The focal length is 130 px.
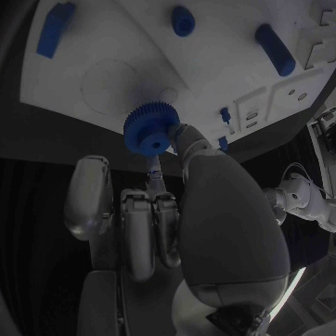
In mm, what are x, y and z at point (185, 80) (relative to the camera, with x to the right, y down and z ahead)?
(16, -68, 108)

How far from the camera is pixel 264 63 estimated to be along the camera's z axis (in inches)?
3.99

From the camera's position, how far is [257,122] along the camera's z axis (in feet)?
0.722

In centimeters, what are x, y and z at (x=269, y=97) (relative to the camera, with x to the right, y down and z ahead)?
(16.6, -10.0, 15.3)

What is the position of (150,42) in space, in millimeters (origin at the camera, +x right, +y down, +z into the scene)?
(-17, -80, 81)

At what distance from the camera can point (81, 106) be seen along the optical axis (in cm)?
11.3

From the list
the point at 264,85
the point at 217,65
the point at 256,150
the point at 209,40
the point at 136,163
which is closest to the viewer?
the point at 209,40

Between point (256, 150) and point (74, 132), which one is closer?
point (74, 132)

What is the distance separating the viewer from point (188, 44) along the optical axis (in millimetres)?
77

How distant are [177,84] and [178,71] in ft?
0.092

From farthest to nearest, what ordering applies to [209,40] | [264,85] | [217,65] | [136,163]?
[136,163] → [264,85] → [217,65] → [209,40]

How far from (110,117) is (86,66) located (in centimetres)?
6.3

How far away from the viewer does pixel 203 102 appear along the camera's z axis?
0.159 metres

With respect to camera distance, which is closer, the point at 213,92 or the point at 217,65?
the point at 217,65

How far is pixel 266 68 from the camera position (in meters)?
0.107

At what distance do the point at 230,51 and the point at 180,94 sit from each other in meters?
0.070

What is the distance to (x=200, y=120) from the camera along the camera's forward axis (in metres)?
0.197

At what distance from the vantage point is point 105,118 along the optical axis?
14.1 cm

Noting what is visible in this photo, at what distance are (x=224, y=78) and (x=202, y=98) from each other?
0.044m

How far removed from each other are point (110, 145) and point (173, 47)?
167mm

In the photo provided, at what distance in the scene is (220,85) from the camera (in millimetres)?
135

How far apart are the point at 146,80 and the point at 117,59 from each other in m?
0.034
